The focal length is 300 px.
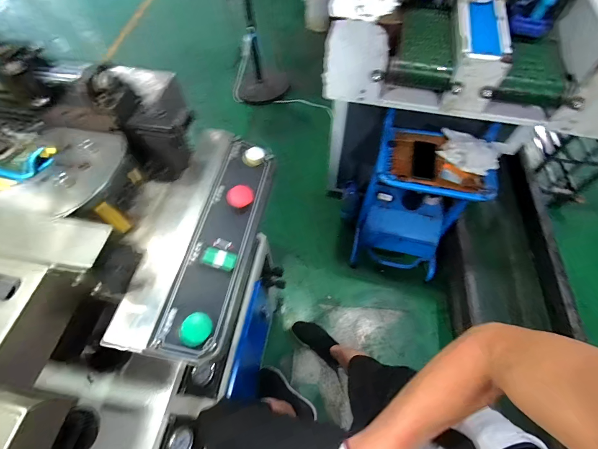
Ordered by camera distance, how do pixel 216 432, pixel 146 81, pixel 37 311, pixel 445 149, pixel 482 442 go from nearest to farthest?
1. pixel 37 311
2. pixel 482 442
3. pixel 146 81
4. pixel 216 432
5. pixel 445 149

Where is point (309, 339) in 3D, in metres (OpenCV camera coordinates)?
(0.047, 0.509, 1.327)

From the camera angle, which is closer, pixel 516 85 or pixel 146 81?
pixel 146 81

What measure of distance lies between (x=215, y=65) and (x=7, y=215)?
2459mm

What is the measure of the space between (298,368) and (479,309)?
2.548 feet

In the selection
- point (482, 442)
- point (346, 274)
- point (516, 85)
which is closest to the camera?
point (482, 442)

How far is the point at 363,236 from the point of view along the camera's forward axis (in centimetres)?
149.4

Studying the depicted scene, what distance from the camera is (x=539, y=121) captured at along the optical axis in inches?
31.37

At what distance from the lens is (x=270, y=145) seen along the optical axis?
2.784 metres

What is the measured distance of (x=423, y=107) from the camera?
2.691 ft

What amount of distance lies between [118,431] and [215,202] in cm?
46.8

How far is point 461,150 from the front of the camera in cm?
101.7

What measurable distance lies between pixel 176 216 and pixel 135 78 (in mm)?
263

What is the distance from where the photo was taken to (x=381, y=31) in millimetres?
665

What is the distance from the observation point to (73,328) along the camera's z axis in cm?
50.7

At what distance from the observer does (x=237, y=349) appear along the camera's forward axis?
76.1 cm

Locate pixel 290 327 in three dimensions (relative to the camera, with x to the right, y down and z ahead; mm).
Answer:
(-37, 471, 1367)

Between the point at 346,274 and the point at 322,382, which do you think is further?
the point at 346,274

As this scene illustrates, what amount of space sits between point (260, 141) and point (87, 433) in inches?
98.75

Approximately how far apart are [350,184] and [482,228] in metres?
0.660

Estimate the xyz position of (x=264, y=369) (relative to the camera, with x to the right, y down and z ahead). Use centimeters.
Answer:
(-12.5, 53.0, 109.8)

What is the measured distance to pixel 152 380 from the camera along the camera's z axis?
2.019ft

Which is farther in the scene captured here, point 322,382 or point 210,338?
point 322,382
